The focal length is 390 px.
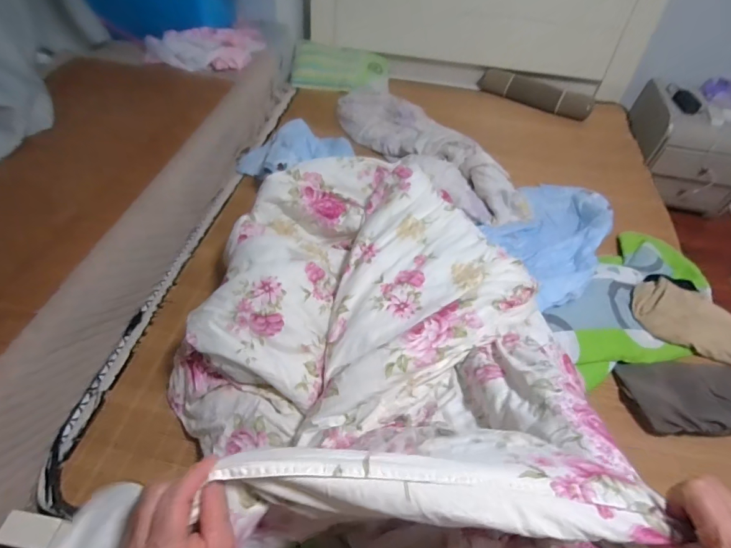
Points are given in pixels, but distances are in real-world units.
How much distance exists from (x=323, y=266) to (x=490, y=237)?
0.579 m

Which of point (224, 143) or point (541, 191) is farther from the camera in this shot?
point (541, 191)

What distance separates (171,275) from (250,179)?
0.457 m

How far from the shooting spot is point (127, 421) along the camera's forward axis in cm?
84.0

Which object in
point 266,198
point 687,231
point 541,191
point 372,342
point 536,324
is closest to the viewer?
point 372,342

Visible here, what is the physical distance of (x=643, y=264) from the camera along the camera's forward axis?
1.124 meters

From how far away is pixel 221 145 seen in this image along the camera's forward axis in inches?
48.36

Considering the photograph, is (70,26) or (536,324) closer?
(536,324)

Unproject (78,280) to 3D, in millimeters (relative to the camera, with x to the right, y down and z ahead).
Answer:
(-561, 13, 760)

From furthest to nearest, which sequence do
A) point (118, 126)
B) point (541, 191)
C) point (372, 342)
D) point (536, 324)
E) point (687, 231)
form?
1. point (687, 231)
2. point (541, 191)
3. point (118, 126)
4. point (536, 324)
5. point (372, 342)

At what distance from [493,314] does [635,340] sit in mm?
491

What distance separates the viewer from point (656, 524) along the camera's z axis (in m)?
0.295

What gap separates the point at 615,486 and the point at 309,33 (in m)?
2.024

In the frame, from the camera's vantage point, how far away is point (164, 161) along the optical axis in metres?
1.013

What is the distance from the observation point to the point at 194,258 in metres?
1.122

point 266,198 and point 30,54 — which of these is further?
point 30,54

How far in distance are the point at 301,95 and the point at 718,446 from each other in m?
1.739

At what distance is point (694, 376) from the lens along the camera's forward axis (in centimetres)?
94.4

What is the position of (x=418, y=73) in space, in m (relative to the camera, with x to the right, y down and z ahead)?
(0.252, -0.954, 1.843)

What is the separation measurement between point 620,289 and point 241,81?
1.294m

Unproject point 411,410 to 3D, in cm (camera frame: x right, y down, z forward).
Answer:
(8.1, 23.9, 68.1)

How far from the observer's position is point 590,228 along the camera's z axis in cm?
116.0

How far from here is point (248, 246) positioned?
36.36 inches
